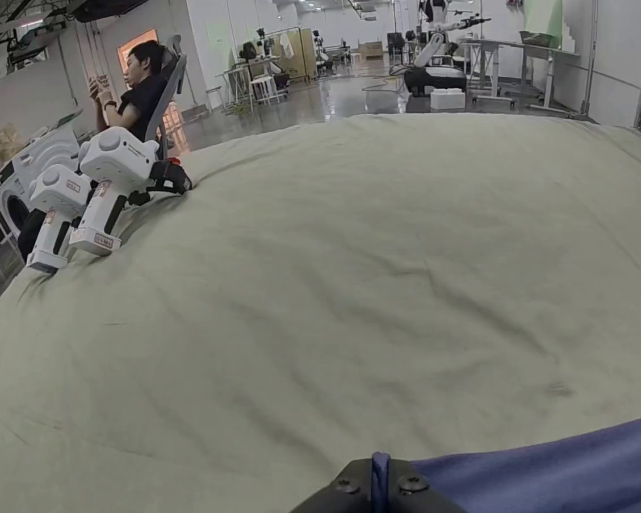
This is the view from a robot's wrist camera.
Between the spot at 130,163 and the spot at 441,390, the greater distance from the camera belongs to the spot at 130,163.
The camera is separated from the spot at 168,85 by 126.2cm.
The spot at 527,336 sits 17.8cm from the camera.
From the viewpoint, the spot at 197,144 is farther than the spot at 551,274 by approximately 359.8cm.
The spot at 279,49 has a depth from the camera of 591.4cm.
